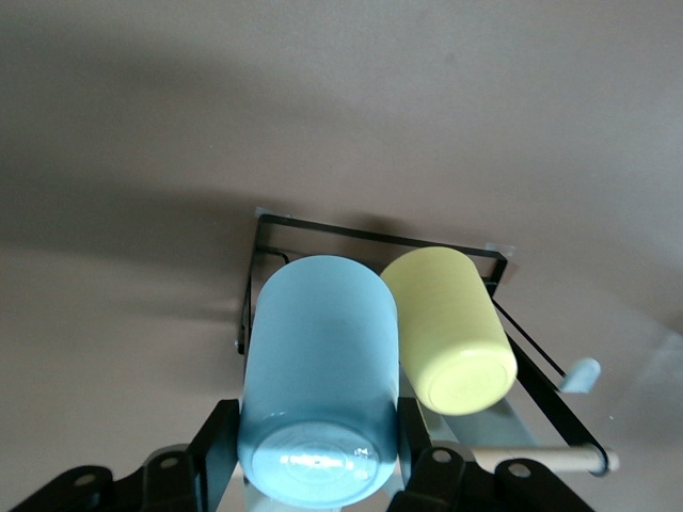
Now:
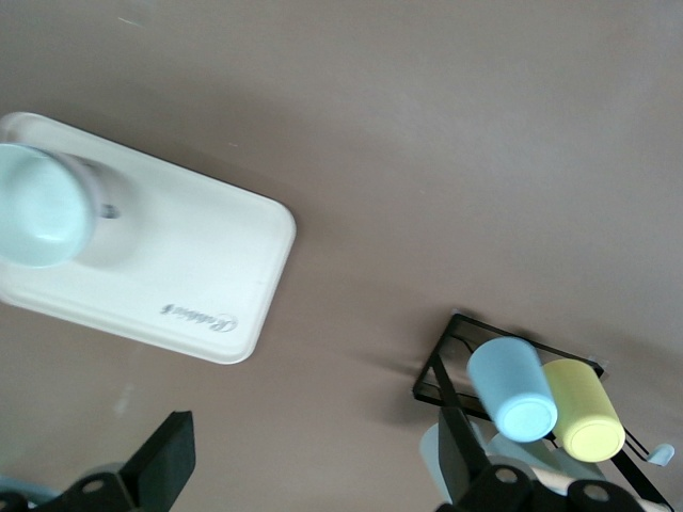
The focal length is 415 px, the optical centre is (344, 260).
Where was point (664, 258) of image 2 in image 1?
[572, 69]
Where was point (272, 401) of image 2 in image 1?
[25, 400]
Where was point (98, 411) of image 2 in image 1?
out of view
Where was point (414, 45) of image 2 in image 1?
out of view
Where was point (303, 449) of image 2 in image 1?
[111, 451]
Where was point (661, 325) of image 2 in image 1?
[580, 181]
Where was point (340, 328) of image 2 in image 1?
[80, 271]
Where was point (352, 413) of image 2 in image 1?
[161, 390]
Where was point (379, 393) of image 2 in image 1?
[189, 355]
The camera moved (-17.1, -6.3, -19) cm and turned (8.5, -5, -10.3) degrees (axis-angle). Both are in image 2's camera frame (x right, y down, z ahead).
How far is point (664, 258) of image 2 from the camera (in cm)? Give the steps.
Same point in image 1: (572, 69)
Lens distortion: small
Without the rotation = (572, 69) rotated by (-8.5, 5, 10.3) degrees = (635, 177)
Shift in y = 177 - 258 = -81 px
Pixels from centre = 177 - 260 = -83 px
Depth = (focal length * move down - pixels from centre * move ahead) / shift = (415 * (-6.3) - (-83) * (-19)) / (-81) = (-2614.5 - 1577) / (-81) = -4191.5 / (-81) = 51.7 cm
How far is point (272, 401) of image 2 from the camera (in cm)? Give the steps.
Same point in image 1: (25, 400)
Lens distortion: small
Without the rotation = (25, 400) rotated by (-8.5, 5, 10.3) degrees = (40, 404)
Shift in x = 40 - 272 = -232 px
Pixels from centre = 40 - 344 = -304 px
Depth = (focal length * move right - pixels from centre * move ahead) / shift = (415 * (-17.1) - (-304) * (-19)) / (-232) = (-7096.5 - 5776) / (-232) = -12872.5 / (-232) = 55.5 cm
